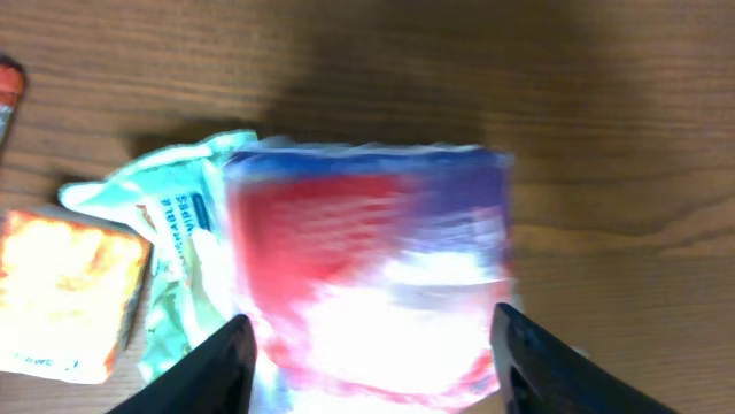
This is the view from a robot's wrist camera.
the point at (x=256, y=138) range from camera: 196 mm
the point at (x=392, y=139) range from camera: 211 mm
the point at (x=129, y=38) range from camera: 180 mm
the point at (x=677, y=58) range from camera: 240 mm
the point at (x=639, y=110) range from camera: 240 mm
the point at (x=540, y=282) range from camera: 241 mm
